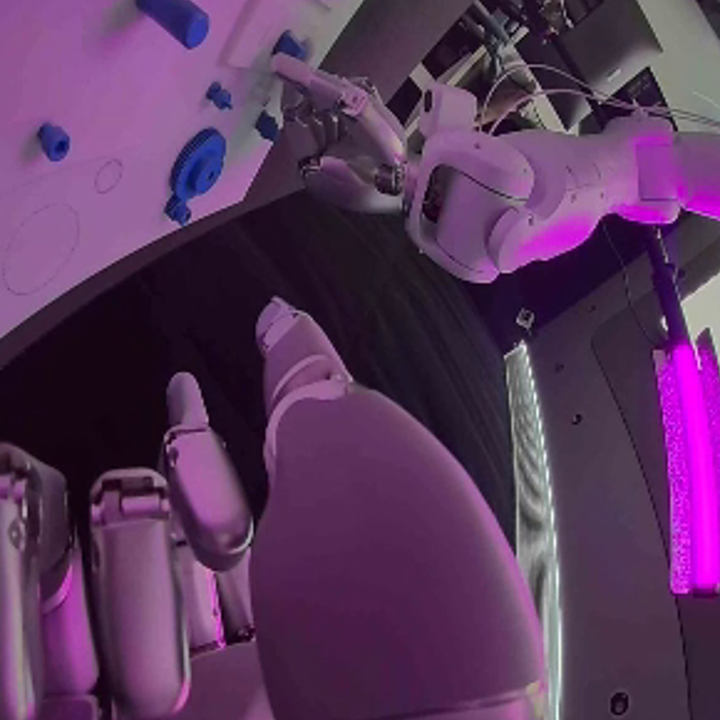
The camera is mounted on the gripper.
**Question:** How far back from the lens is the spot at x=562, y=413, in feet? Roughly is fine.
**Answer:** 7

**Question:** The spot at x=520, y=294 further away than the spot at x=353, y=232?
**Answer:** Yep

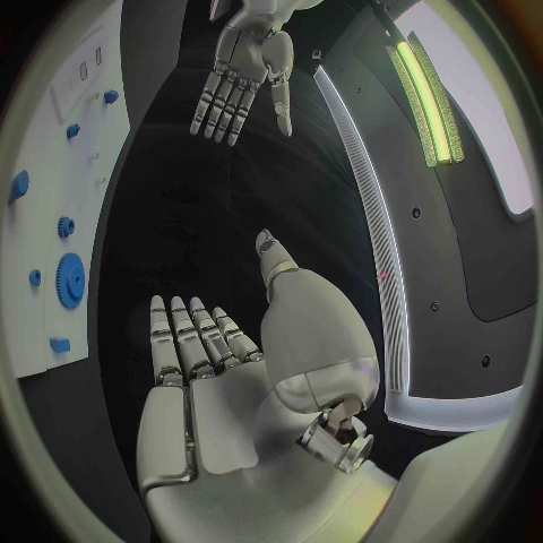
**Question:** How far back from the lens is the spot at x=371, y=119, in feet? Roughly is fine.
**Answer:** 3

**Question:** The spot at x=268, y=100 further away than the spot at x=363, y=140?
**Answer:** Nope

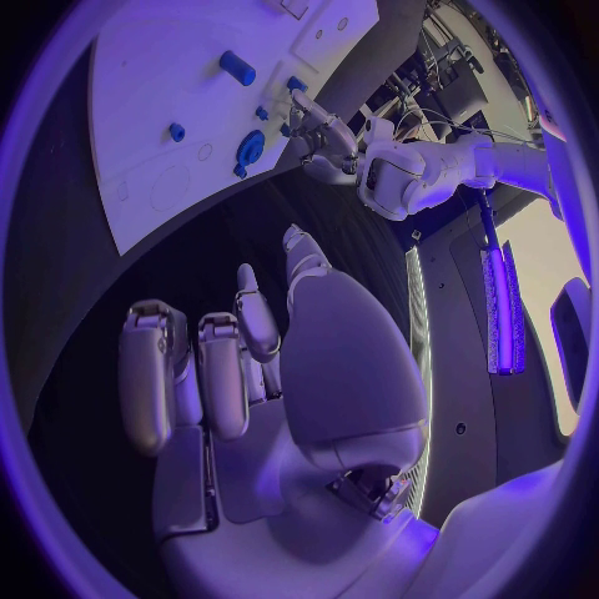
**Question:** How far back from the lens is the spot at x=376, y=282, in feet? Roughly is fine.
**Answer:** 4

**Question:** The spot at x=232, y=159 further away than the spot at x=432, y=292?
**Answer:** Nope

